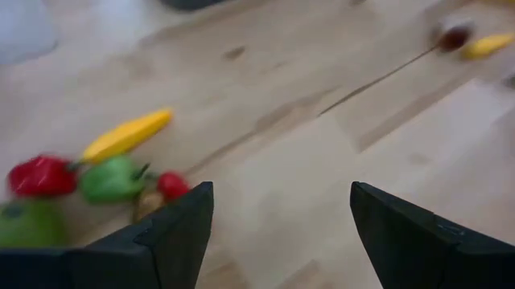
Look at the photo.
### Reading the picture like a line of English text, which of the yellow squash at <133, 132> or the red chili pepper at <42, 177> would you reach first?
The red chili pepper

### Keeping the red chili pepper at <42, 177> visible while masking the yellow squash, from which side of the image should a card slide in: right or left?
Right

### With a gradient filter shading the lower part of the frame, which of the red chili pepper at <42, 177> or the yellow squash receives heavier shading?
The red chili pepper

